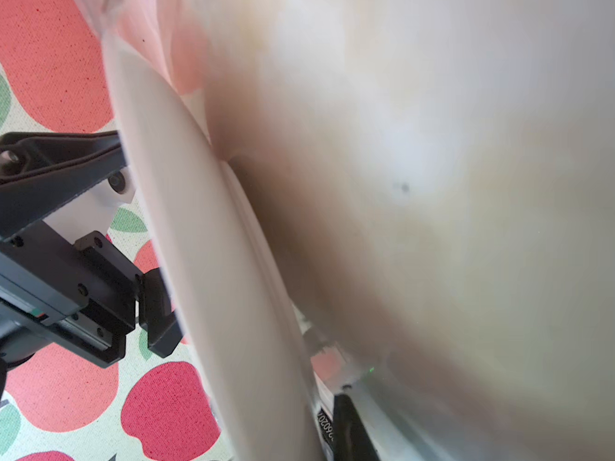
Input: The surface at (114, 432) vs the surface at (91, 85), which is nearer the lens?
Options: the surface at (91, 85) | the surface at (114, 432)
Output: the surface at (91, 85)
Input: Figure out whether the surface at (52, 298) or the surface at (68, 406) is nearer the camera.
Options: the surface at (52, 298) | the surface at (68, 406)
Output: the surface at (52, 298)
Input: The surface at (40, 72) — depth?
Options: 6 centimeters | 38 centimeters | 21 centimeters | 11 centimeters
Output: 38 centimeters
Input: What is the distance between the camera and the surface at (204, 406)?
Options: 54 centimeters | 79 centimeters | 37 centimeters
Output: 54 centimeters
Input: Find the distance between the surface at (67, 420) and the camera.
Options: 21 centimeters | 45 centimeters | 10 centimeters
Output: 45 centimeters
